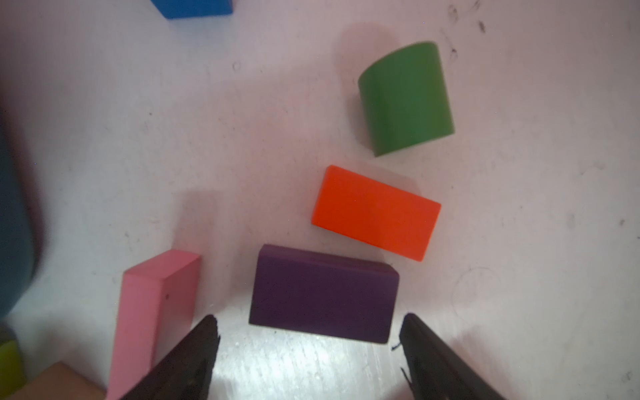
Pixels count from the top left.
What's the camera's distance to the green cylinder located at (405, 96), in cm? 7.8 centimeters
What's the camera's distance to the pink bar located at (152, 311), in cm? 7.9 centimeters
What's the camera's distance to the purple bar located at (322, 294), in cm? 9.8 centimeters
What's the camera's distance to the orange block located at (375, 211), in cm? 9.6 centimeters
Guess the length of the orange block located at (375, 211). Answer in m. 0.052 meters
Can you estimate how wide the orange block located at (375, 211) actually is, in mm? 25 millimeters
